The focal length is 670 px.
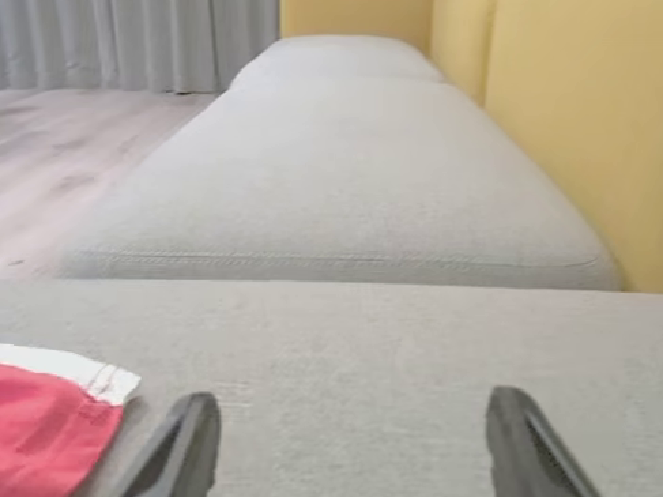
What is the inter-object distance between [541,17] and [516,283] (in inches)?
26.99

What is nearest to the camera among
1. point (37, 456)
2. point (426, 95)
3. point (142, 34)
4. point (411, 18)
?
point (37, 456)

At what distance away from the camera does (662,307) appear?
1.441 ft

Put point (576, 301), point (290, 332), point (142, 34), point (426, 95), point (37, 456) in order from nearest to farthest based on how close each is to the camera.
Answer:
point (37, 456), point (290, 332), point (576, 301), point (426, 95), point (142, 34)

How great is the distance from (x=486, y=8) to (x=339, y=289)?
1406 mm

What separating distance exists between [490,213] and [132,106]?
2977 mm

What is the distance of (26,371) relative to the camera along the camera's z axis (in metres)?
0.270

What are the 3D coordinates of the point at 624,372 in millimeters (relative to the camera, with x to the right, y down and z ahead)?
(154, 65, 343)

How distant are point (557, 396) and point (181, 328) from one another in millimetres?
201

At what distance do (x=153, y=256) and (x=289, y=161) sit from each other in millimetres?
231

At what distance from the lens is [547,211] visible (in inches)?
28.37

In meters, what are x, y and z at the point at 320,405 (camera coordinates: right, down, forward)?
(-0.005, 0.072, 0.300)

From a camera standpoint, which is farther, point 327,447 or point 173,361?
point 173,361

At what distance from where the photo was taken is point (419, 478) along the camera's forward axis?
0.254 metres

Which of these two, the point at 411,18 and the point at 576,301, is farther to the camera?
the point at 411,18

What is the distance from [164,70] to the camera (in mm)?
3805

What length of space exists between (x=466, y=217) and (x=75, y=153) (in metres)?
2.078

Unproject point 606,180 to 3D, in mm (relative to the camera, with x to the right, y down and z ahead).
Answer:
(306, -74, 762)

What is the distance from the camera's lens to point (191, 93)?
3.786 metres

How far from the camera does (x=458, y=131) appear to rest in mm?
1026

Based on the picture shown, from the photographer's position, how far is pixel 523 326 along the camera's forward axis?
0.392 meters

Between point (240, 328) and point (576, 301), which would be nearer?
point (240, 328)

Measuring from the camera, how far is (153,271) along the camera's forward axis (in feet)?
2.053
